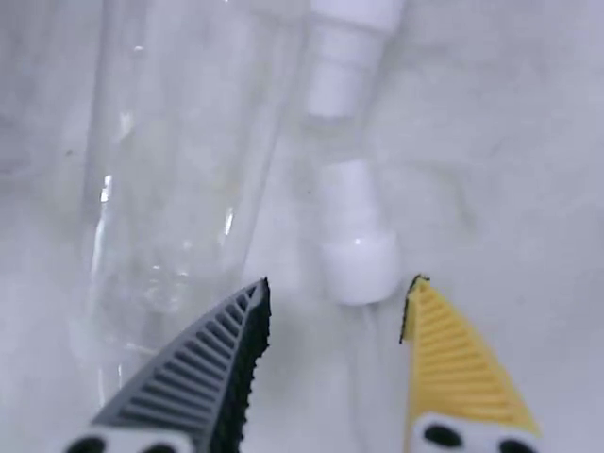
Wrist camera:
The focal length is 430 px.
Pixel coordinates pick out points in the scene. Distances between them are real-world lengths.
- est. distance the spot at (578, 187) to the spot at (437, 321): 7.0 centimeters.
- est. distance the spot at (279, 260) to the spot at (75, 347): 9.7 centimeters.
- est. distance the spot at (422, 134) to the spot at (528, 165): 3.5 centimeters.
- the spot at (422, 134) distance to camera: 13.4 centimeters.
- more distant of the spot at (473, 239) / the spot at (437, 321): The spot at (473, 239).
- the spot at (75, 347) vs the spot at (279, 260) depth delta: 2.4 centimeters.
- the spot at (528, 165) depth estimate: 13.4 centimeters.
